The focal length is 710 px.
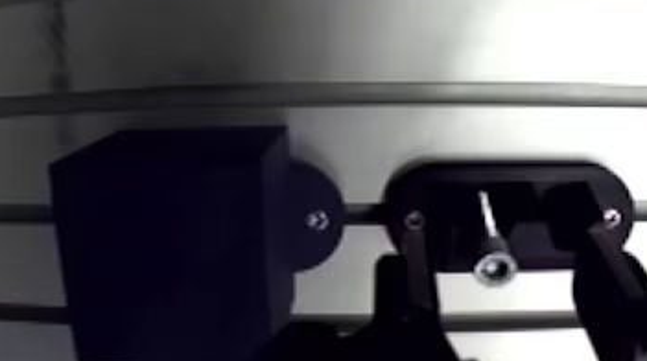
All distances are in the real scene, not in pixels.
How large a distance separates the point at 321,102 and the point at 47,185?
0.130 metres

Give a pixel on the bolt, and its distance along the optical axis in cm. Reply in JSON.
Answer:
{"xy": [491, 236], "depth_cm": 25.0}

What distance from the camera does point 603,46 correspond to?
0.270 m

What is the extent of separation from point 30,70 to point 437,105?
0.177 metres

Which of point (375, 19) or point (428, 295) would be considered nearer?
point (428, 295)

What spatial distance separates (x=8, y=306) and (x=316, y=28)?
0.670ft

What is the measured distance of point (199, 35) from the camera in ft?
0.929

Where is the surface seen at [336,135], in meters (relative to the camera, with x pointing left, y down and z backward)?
(-0.005, -0.018, -0.288)

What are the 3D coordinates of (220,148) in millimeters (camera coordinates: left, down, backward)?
(37, -11, -249)

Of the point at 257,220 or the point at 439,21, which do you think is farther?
the point at 439,21

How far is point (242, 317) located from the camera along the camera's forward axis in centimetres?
23.3

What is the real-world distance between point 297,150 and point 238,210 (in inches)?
2.80

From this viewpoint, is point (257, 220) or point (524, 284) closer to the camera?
point (257, 220)

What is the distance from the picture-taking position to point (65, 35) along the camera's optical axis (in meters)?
0.287

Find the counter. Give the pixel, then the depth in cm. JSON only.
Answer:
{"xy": [616, 39], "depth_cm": 26.9}

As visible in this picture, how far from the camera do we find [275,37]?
281 mm

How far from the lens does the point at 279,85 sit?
29.0 cm

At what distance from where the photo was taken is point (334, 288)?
30.2cm

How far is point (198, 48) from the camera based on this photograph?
0.284m
